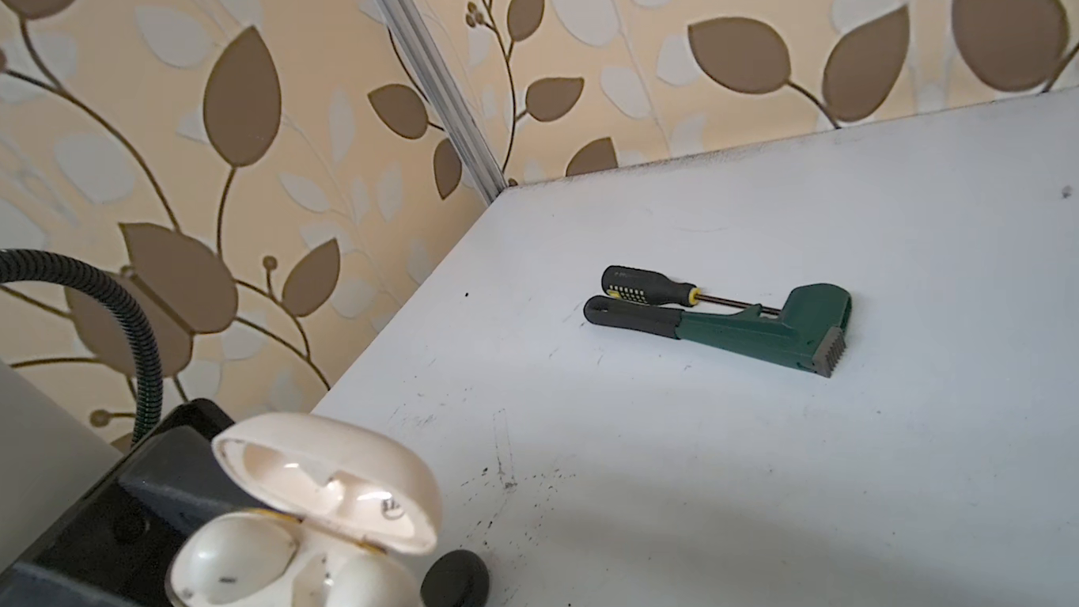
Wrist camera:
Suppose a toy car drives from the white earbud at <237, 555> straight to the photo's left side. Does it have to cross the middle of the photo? no
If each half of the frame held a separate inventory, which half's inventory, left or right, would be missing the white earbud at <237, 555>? right
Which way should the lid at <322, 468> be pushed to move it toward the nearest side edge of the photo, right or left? left
